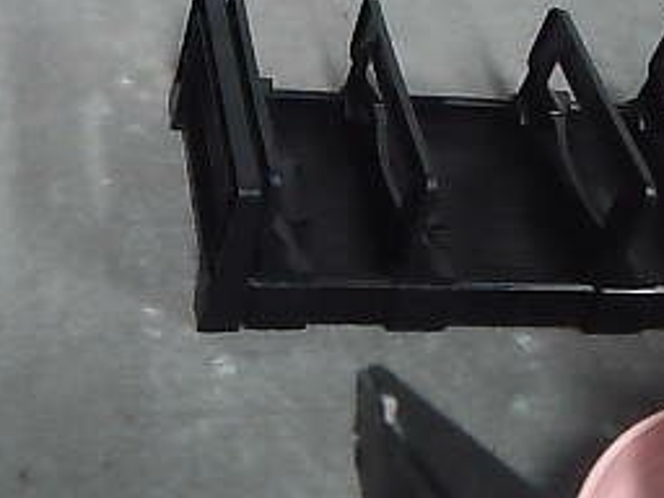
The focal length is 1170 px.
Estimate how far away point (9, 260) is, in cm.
45.2
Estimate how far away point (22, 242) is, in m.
0.459
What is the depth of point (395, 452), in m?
0.102
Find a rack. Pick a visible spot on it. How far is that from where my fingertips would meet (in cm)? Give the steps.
Where the fingertips would meet: pixel (169, 408), depth ≈ 12.3 cm
Rack: pixel (367, 201), depth ≈ 48.7 cm
Ahead = object depth - fingertip depth = 48.7 - 12.3 = 36.4 cm
Right of the fingertips ≈ 8.5 cm
Down from the fingertips ≈ 0.2 cm
Total distance = √(ahead² + right² + down²) = √(36.4² + 8.5² + 0.2²) = 37.4 cm
